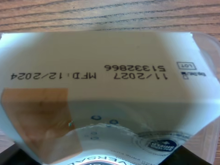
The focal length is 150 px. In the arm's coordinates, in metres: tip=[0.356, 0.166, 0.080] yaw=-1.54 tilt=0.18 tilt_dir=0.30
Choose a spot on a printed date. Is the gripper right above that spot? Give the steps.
Printed date: pixel (84, 75)
Spot straight below the gripper: (99, 92)
Gap right in the image ~ -0.002 m
Gap up in the image ~ 0.047 m
Image right, in the arm's axes = (cos(yaw), sin(yaw)) = (cos(-1.54), sin(-1.54)) = (0.031, -1.000)
Image up, in the arm's axes = (-sin(yaw), cos(yaw)) = (1.000, 0.031)
Move = gap right * image right + gap up * image up = -0.002 * (0.031, -1.000) + 0.047 * (1.000, 0.031) = (0.047, 0.003) m
New position = tip + move = (0.356, 0.166) + (0.047, 0.003) = (0.403, 0.169) m
Distance to move = sqrt(0.047**2 + 0.003**2) = 0.047 m
Lined up (within 0.02 m)? 0.047 >= 0.02, so no
